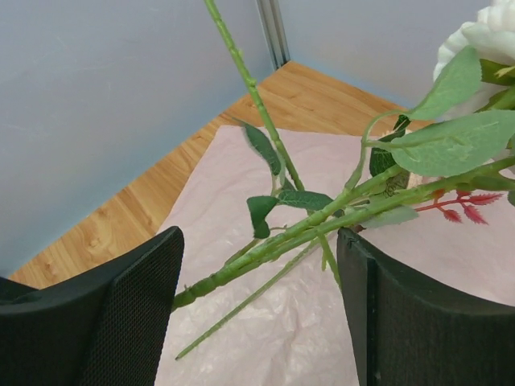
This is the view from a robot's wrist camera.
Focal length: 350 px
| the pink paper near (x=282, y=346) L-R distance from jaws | right 1.7 cm |
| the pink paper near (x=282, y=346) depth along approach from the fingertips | 4.4 cm |
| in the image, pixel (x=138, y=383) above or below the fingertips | below |
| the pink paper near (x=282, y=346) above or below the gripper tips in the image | below |
